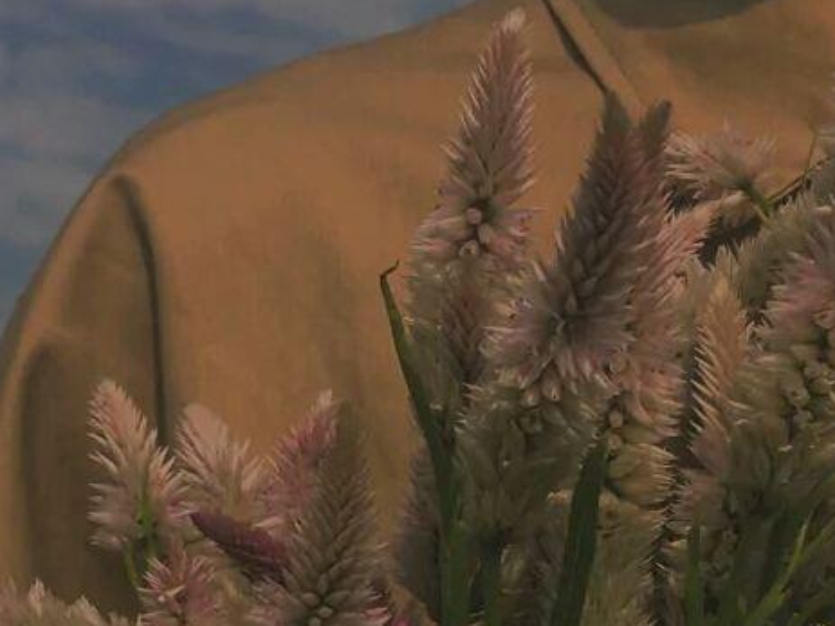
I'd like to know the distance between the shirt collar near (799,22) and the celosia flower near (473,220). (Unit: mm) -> About 271 millimeters
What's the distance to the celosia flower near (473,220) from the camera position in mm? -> About 648 millimeters
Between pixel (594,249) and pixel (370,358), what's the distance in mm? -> About 238 millimeters
